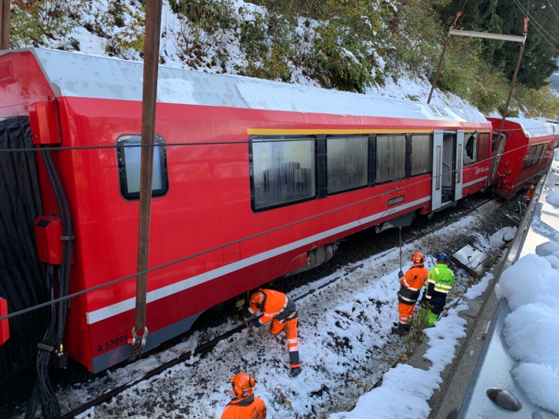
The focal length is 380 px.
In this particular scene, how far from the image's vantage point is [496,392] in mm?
1190

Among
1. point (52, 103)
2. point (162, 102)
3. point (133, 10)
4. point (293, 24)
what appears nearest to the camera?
point (52, 103)

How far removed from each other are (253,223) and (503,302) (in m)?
3.40

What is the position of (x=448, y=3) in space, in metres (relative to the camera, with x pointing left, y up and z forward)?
(-9.55, 11.69, 21.62)

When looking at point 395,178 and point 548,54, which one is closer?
point 395,178

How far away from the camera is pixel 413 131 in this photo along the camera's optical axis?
316 inches

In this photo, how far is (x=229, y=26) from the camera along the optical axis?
11.9m

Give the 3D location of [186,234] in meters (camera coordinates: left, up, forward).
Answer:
(0.98, -0.27, 4.03)

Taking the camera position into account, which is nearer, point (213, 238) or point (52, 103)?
point (52, 103)

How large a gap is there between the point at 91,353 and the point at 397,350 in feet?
13.0

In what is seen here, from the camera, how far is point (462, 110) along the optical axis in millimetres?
11195

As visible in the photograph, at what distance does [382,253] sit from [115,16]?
342 inches

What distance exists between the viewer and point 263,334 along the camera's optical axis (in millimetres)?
5172

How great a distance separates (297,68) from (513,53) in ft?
84.1

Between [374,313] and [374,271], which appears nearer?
[374,313]

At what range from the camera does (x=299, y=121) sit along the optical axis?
5.34 meters

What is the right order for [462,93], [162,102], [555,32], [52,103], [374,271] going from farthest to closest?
1. [555,32]
2. [462,93]
3. [374,271]
4. [162,102]
5. [52,103]

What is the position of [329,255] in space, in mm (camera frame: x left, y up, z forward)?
(-880, -806, 6727)

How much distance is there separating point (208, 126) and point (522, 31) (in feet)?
111

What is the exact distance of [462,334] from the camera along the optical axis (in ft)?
13.0

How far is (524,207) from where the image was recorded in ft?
44.1

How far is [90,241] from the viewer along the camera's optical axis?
10.9 feet

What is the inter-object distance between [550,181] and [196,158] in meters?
5.25
